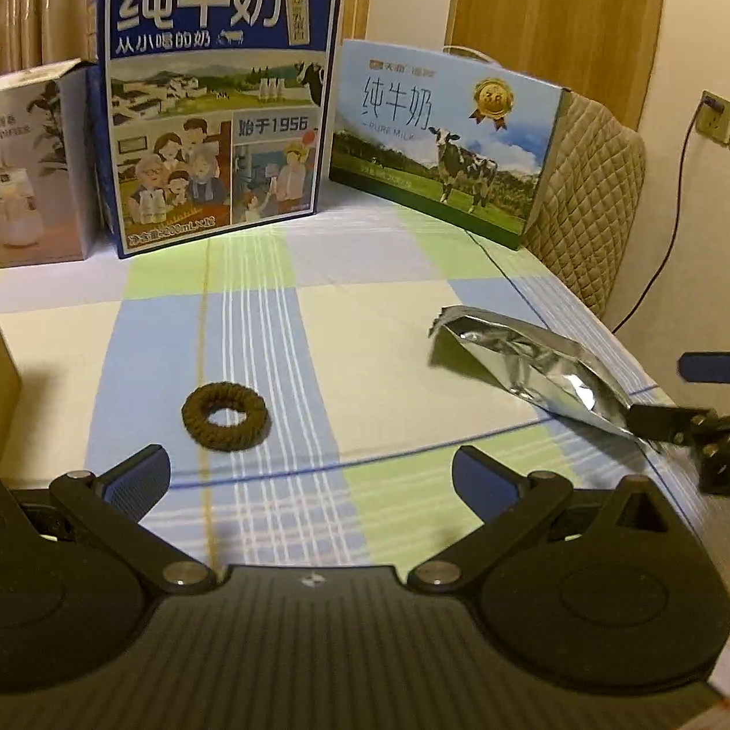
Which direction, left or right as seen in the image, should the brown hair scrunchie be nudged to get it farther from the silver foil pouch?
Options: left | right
left
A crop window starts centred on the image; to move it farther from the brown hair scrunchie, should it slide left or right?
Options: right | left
right
